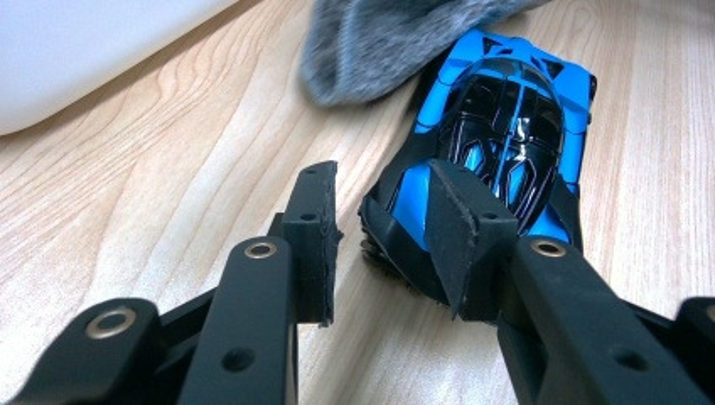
- Find the real distance, not the image one, between the car @ (506, 108) and pixel (415, 221). Measure in centimeters.
- 5.9 cm
- How far away from the viewer does the car @ (506, 108) sit, in centimeters?
- 13.0 cm
- How far would I have to move to get from pixel (677, 73) to pixel (552, 171) in a straight line, in centimeters?
- 16.6 cm
